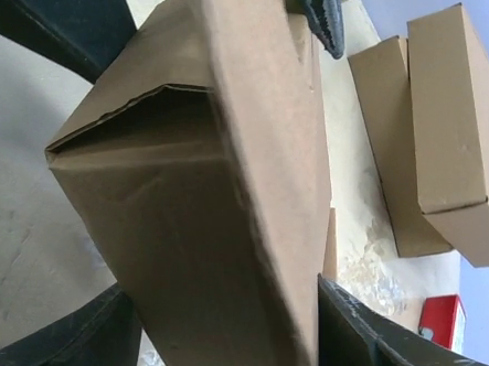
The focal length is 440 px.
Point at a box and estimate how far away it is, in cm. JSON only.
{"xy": [467, 178], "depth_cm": 42.0}
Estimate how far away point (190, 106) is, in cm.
9.1
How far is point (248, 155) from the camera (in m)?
0.079
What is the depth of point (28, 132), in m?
0.213
